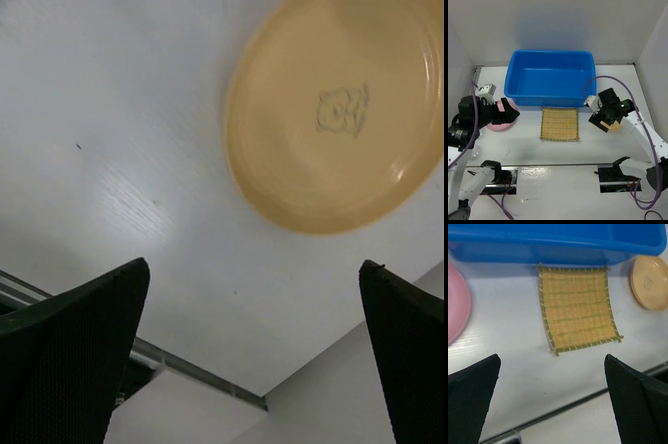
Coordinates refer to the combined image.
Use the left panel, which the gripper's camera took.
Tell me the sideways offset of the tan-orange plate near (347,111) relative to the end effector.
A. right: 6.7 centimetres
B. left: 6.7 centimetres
A.

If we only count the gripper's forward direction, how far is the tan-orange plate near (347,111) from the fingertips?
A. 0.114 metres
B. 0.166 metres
B.

